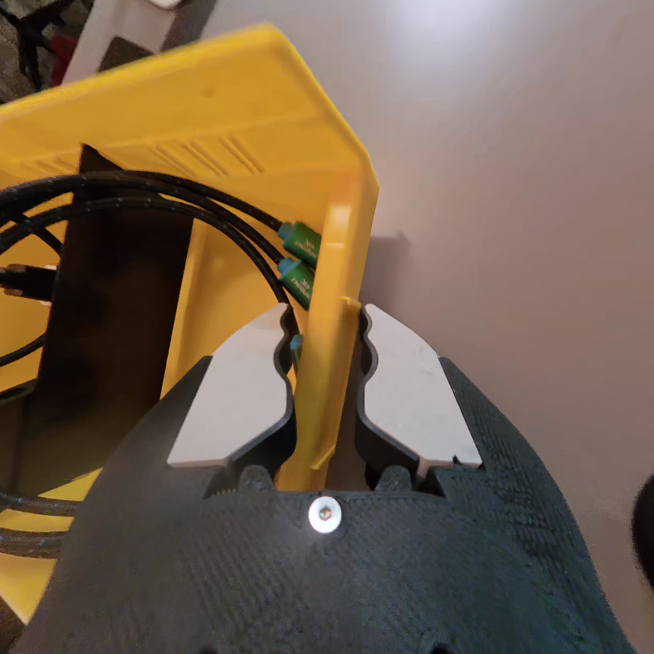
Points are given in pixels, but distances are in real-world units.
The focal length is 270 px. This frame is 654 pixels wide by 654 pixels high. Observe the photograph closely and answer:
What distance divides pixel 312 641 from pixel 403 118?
0.219 meters

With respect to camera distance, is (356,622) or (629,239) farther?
(629,239)

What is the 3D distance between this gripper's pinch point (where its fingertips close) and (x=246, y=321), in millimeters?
74

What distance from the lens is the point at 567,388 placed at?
0.130 metres

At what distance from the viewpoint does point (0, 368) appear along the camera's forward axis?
23.2 centimetres

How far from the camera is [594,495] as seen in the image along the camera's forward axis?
0.405ft

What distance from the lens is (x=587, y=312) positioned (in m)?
0.128

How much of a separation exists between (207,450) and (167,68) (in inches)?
4.81

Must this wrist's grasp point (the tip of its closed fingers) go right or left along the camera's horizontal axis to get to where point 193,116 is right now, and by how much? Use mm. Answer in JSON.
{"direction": "left", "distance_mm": 53}

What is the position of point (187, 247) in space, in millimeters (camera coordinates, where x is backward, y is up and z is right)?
(-207, 60, -105)

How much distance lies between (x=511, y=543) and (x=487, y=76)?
0.691ft

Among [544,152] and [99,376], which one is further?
[99,376]

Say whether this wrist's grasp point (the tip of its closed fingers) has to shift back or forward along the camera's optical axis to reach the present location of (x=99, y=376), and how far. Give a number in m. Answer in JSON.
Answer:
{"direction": "forward", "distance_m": 0.025}

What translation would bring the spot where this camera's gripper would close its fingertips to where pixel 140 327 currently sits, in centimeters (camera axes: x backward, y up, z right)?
(-4.3, -0.9, -12.7)

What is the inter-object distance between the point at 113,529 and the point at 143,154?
0.169 meters

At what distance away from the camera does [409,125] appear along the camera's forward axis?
0.166 meters

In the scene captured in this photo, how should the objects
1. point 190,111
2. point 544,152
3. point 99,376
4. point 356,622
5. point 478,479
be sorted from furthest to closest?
point 99,376, point 544,152, point 190,111, point 478,479, point 356,622

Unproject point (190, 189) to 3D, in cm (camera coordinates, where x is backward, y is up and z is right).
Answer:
(-14.6, 7.4, -7.3)

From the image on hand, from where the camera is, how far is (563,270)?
0.436 feet

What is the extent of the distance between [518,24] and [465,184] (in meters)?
0.086

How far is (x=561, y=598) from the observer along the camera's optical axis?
43 millimetres

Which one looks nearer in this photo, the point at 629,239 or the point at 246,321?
the point at 629,239

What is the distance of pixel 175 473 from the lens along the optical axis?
0.060m

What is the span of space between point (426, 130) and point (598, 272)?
118 millimetres

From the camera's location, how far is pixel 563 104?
0.448ft

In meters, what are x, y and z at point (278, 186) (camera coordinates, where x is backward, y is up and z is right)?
(-0.142, 0.073, -0.025)

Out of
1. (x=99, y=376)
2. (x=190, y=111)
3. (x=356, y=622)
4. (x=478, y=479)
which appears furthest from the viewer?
(x=99, y=376)
